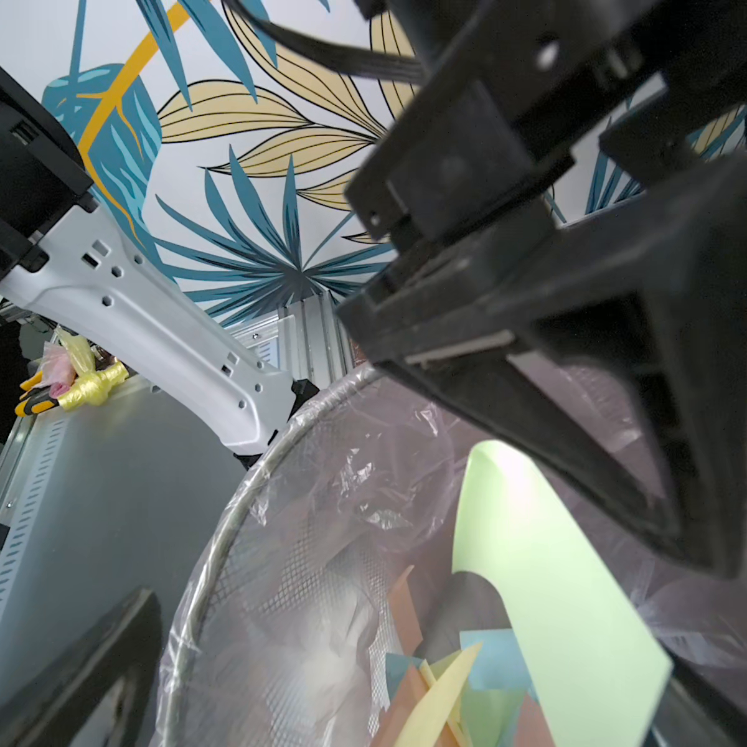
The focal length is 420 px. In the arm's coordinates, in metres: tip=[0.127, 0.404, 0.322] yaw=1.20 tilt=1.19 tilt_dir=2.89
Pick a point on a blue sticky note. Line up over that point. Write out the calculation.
Blue sticky note: pixel (497, 673)
Where the gripper would land: (458, 693)
Gap right in the image ≈ 0.021 m
Gap up in the image ≈ 0.012 m
Image right, in the arm's axes = (cos(yaw), sin(yaw)) = (cos(1.20), sin(1.20)) = (0.362, 0.932)
Image up, in the arm's axes = (-sin(yaw), cos(yaw)) = (-0.932, 0.362)
Move = gap right * image right + gap up * image up = 0.021 * (0.362, 0.932) + 0.012 * (-0.932, 0.362) = (-0.004, 0.024) m
Target = tip + move = (0.127, 0.404) + (-0.004, 0.024) = (0.123, 0.428) m
Length of the move = sqrt((-0.004)^2 + 0.024^2) = 0.024 m
Lined up to begin with (within 0.02 m)? 0.024 >= 0.02, so no
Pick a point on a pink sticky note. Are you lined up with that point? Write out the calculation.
Pink sticky note: pixel (401, 608)
Where the gripper would land: (458, 693)
Gap right in the image ≈ -0.037 m
Gap up in the image ≈ 0.049 m
Image right, in the arm's axes = (cos(yaw), sin(yaw)) = (cos(1.20), sin(1.20)) = (0.362, 0.932)
Image up, in the arm's axes = (-sin(yaw), cos(yaw)) = (-0.932, 0.362)
Move = gap right * image right + gap up * image up = -0.037 * (0.362, 0.932) + 0.049 * (-0.932, 0.362) = (-0.059, -0.017) m
Target = tip + move = (0.127, 0.404) + (-0.059, -0.017) = (0.068, 0.387) m
Length of the move = sqrt((-0.059)^2 + (-0.017)^2) = 0.061 m
Lined up (within 0.02 m)? 0.061 >= 0.02, so no
